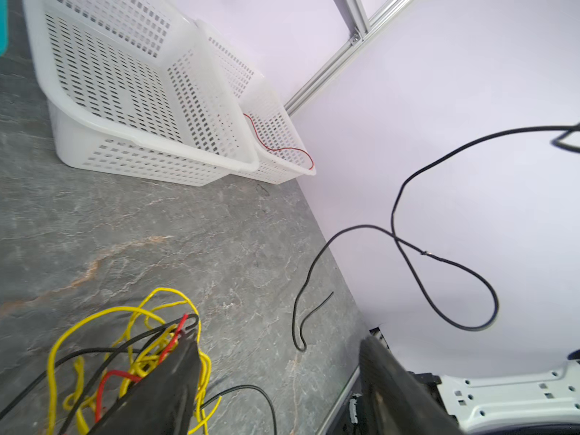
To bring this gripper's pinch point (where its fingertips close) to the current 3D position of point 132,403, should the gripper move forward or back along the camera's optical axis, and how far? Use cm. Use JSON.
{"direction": "back", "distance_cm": 3.0}

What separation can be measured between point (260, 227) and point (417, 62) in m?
0.62

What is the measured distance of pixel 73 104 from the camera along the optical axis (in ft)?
0.58

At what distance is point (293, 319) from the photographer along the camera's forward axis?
0.44 metres

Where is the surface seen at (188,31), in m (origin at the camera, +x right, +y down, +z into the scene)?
(-0.198, -0.337, 0.459)

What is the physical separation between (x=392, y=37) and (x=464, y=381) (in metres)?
0.80

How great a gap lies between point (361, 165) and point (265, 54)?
40.6 centimetres

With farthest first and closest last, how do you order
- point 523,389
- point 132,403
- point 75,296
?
point 523,389 → point 75,296 → point 132,403

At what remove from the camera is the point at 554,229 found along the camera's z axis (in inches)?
22.36

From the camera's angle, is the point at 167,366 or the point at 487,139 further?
the point at 487,139

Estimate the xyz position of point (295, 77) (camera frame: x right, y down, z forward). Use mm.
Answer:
(15, -425, 794)

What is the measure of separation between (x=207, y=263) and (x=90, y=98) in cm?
26.1

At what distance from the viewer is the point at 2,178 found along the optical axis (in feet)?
0.67

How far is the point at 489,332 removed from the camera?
619mm

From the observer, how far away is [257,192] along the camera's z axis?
559 mm

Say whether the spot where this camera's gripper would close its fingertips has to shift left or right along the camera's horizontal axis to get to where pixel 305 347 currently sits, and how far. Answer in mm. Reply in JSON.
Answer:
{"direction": "right", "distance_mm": 31}

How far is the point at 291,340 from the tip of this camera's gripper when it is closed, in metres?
0.34

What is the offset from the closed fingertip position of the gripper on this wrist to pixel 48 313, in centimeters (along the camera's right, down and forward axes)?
(-19.2, 2.4, 9.6)

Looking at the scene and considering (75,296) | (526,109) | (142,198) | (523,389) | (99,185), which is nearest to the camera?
(75,296)

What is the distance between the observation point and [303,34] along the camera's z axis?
0.68 m

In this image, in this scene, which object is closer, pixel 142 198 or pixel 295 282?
pixel 142 198

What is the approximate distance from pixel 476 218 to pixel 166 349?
71.6 cm

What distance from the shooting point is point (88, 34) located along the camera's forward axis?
14.32 inches

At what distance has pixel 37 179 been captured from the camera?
0.741 ft

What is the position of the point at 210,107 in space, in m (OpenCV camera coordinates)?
(-0.143, -0.185, 0.428)

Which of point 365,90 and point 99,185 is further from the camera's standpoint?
point 365,90

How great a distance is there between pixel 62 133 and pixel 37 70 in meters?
0.06
